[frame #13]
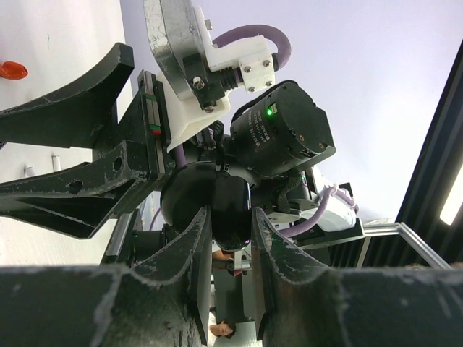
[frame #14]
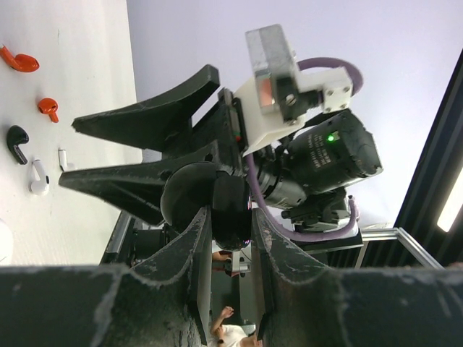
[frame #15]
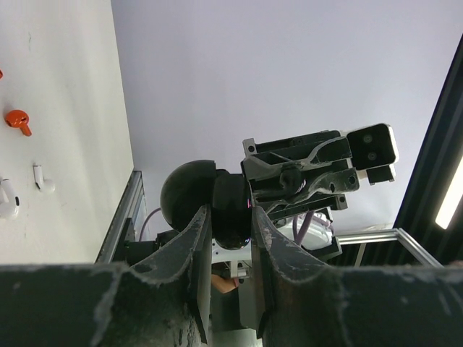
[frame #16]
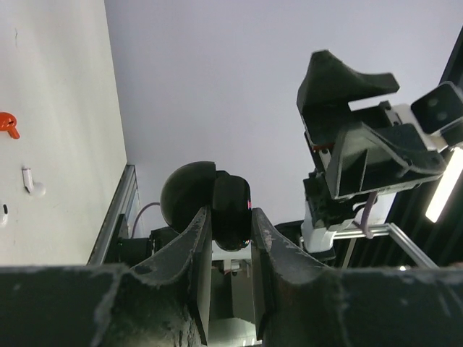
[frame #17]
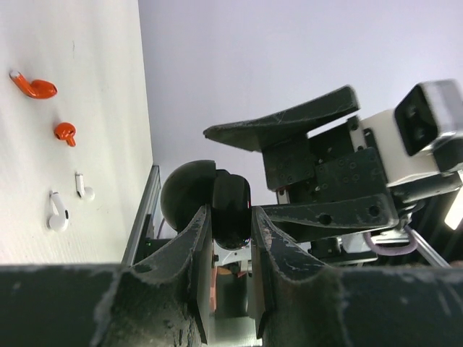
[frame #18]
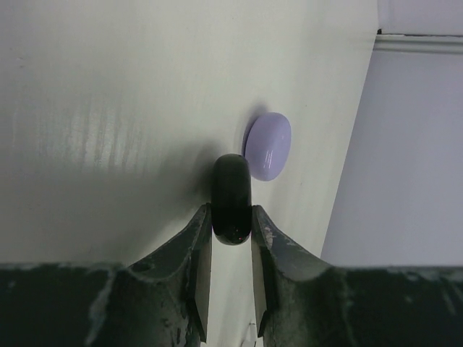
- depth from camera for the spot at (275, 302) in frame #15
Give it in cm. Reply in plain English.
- 8 cm, roughly.
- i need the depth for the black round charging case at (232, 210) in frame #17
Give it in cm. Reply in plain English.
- The camera is 13 cm from the black round charging case at (232, 210) in frame #17.
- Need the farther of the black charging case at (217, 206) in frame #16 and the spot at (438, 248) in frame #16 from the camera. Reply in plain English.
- The spot at (438, 248) in frame #16 is farther.
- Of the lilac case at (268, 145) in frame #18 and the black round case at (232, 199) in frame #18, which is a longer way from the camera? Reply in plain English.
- I think the lilac case.
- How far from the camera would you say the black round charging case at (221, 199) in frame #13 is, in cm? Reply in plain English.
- The black round charging case at (221, 199) in frame #13 sits about 13 cm away.
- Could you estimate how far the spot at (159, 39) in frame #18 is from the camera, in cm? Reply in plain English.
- Its depth is about 10 cm.
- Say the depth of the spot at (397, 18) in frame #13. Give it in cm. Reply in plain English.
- Its depth is about 74 cm.
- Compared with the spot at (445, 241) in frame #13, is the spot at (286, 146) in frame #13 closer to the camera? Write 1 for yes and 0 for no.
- 1
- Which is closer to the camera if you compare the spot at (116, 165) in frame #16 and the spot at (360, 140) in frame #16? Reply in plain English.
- Looks like the spot at (360, 140) in frame #16.
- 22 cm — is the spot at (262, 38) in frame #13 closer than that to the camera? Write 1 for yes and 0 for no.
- 1
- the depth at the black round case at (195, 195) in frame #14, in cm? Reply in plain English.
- Close to 14 cm.
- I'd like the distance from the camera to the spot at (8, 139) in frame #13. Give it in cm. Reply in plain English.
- It's 20 cm away.
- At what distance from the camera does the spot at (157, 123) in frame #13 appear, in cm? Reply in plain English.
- 17 cm.
